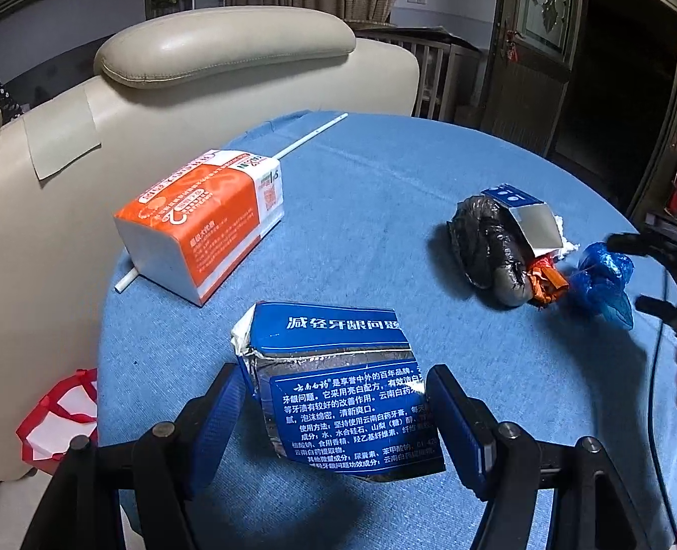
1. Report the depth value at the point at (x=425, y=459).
9.6 centimeters
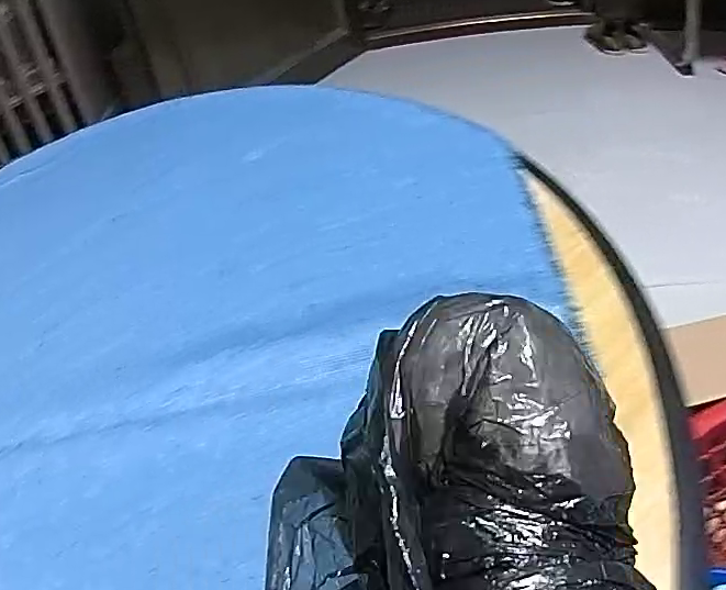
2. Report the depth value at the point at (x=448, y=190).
38.4 centimeters
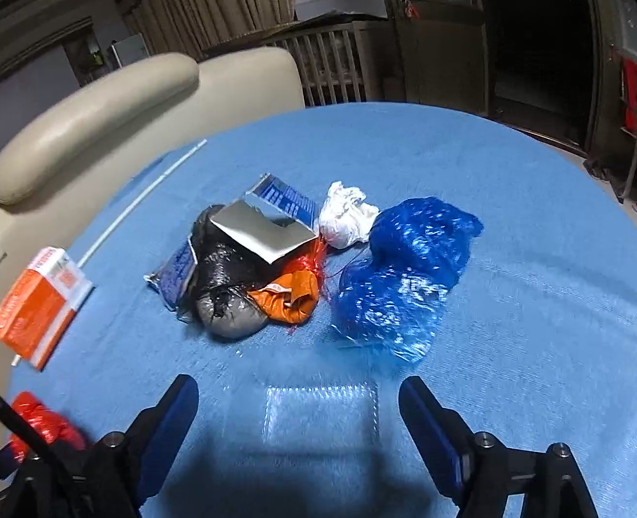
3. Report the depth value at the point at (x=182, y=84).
53.3 centimeters
